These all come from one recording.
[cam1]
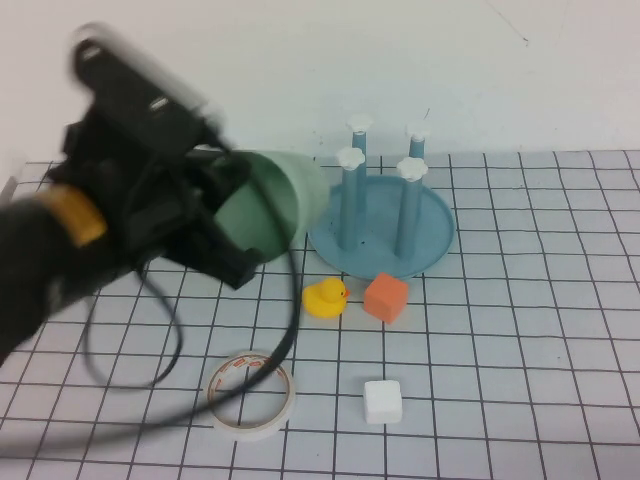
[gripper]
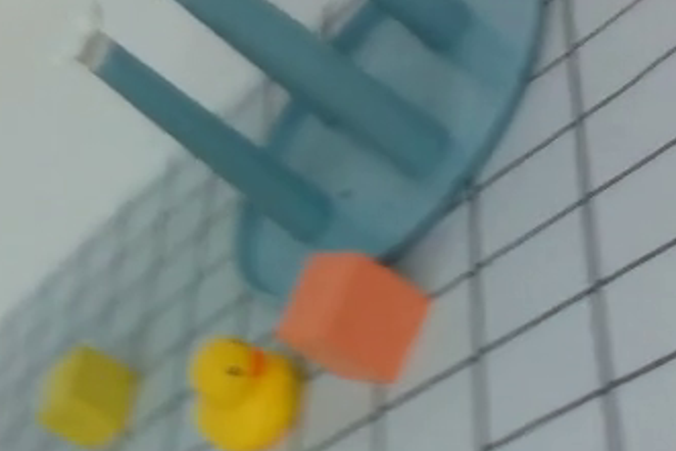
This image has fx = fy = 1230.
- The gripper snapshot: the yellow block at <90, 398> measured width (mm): 47
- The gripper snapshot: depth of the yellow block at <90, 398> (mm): 609
